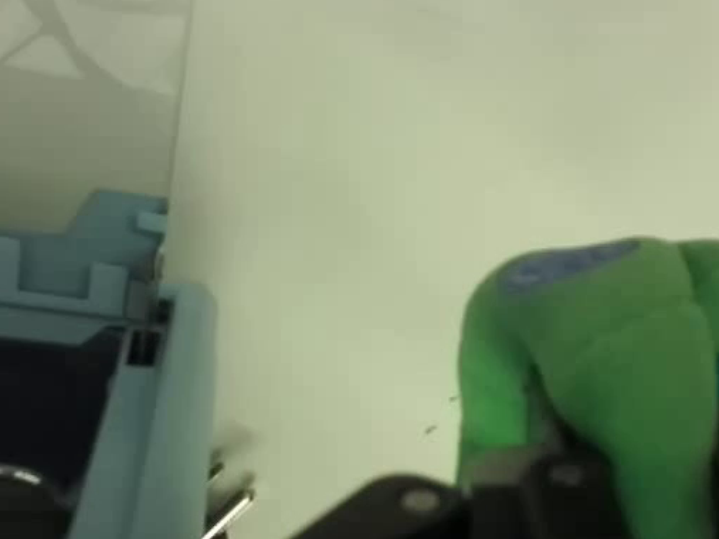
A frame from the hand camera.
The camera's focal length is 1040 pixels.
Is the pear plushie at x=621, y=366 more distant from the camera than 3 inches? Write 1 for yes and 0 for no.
1
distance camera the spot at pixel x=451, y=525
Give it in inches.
Roughly 4.5 inches
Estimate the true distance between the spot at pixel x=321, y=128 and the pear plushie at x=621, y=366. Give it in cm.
Roughly 14.4 centimetres
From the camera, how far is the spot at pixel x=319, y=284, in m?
Roughly 0.287 metres
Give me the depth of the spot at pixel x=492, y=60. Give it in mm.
Roughly 267 millimetres
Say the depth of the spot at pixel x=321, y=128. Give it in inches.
Roughly 10.6 inches
